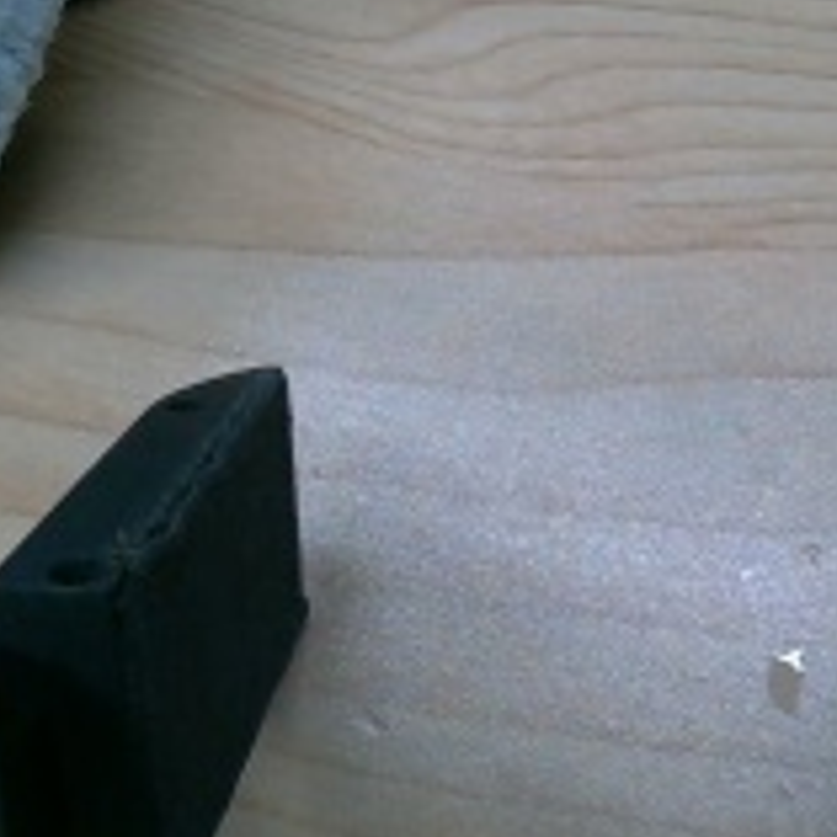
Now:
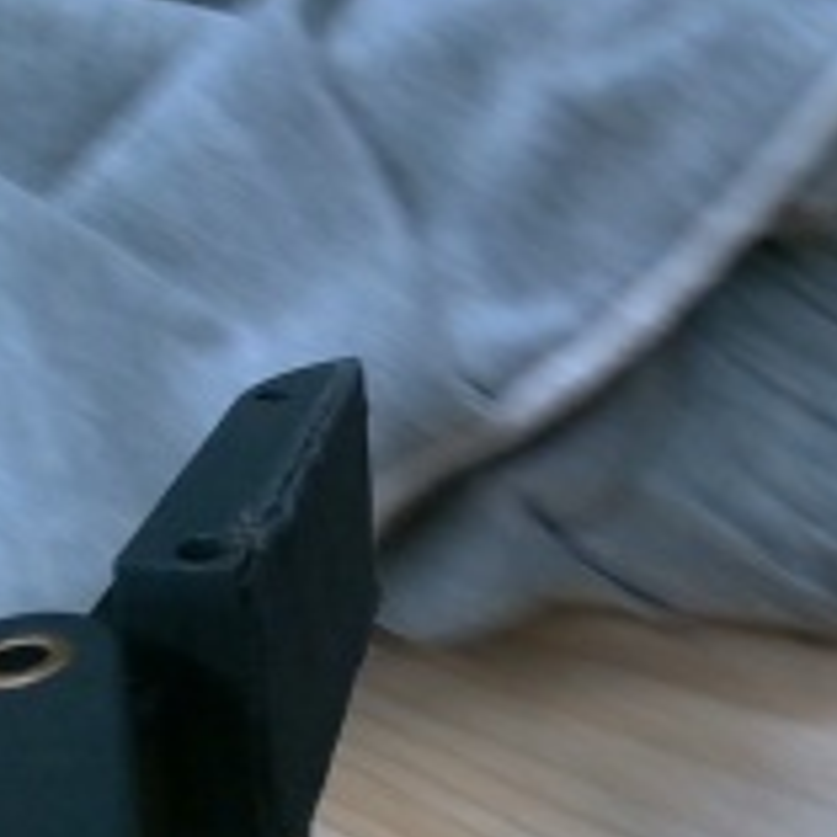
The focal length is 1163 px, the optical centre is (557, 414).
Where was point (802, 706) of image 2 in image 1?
out of view
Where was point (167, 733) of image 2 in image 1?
on the gripper
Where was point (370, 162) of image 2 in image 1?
out of view
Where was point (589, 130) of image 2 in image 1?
out of view
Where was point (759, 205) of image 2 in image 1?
out of view
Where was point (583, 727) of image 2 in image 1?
out of view
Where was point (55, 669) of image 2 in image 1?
on the gripper
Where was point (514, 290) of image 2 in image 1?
out of view
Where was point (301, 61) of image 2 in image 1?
out of view
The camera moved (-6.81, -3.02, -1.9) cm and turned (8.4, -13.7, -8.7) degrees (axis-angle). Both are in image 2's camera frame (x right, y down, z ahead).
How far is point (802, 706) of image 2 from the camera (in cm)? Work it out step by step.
Match in image 1: out of view, so can't triangulate
Estimated depth ~ 14.8 cm
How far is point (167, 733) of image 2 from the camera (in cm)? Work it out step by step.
Match in image 1: it moves with the camera, so can't triangulate
Estimated depth ~ 7.0 cm
